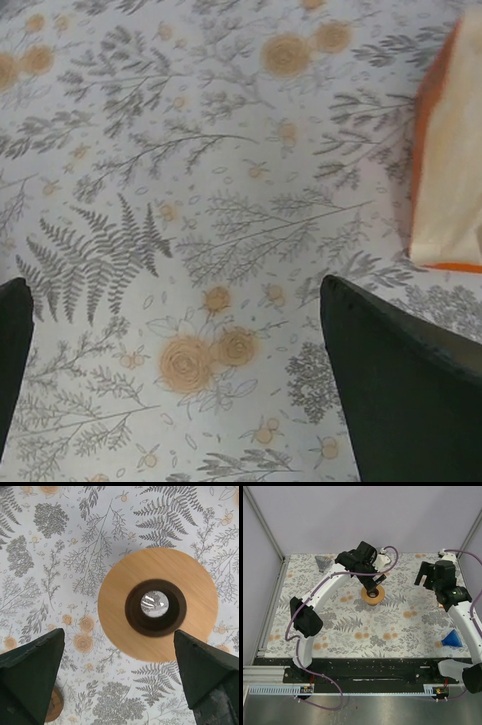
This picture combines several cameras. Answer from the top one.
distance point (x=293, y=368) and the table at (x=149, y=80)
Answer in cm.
It comes to 26.7cm.
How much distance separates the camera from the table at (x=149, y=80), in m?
0.431m from the camera.
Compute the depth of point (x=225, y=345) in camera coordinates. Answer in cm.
Point (x=225, y=345) sits about 39.7cm away.
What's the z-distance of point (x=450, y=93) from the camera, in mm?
About 303mm from the camera.
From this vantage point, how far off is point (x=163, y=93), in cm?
It's 42.9cm away.
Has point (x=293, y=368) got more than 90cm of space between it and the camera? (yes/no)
no
